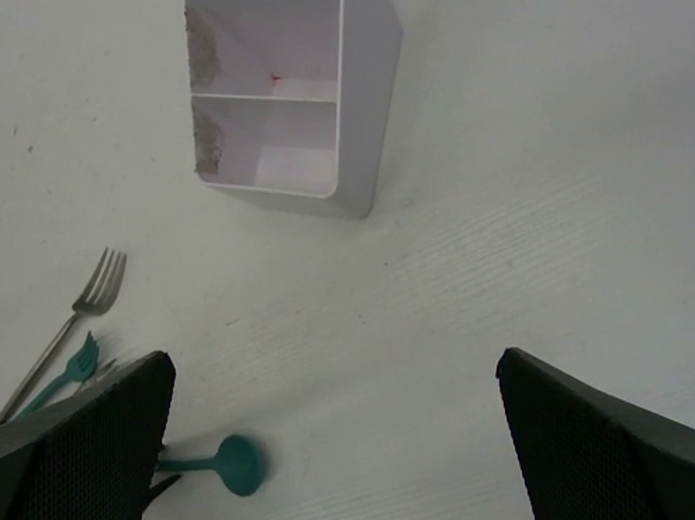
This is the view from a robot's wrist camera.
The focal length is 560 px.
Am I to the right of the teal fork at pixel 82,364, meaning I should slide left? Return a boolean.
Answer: true
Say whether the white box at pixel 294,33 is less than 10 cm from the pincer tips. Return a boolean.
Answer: false
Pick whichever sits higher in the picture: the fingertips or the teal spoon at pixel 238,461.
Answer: the fingertips
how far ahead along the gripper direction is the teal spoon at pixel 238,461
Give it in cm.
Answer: about 6.3 cm
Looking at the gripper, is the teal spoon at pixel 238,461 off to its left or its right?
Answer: left
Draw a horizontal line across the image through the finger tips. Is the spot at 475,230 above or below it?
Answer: above
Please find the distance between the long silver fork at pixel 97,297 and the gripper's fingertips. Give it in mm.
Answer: about 347 mm
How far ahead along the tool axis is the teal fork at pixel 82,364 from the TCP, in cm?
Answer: about 14.6 cm
